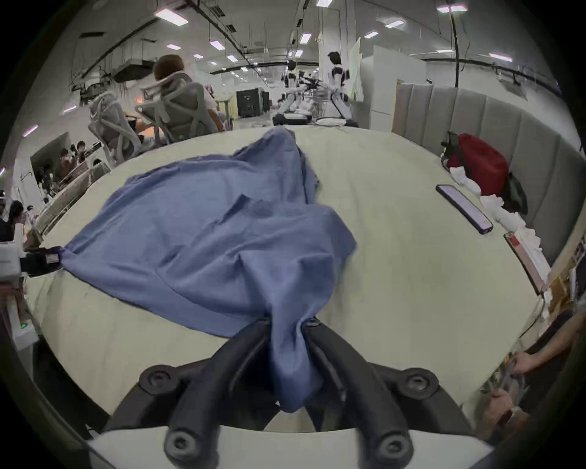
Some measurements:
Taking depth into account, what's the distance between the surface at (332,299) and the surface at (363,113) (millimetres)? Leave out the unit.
3526
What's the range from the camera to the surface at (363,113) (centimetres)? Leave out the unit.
251.6
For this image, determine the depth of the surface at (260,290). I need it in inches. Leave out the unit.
4.4
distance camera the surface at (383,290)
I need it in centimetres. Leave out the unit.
14.2
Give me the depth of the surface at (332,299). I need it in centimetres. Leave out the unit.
14.0
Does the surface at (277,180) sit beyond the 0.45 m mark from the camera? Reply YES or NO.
NO
